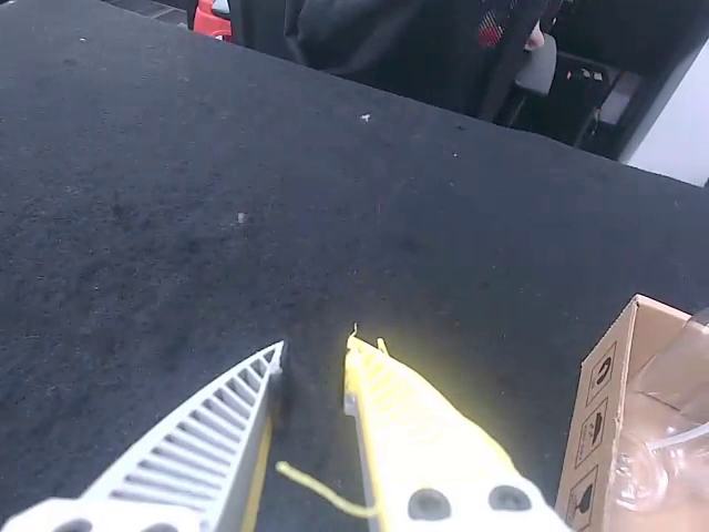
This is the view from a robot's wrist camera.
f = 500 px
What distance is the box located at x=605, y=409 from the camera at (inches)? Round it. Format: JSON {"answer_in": 8}
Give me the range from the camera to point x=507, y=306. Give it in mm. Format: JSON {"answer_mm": 279}
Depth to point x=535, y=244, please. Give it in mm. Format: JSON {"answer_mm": 319}
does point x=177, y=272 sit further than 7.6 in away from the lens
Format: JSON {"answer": true}
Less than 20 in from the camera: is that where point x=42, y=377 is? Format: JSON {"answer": true}
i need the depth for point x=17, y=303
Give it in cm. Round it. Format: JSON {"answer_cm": 24}
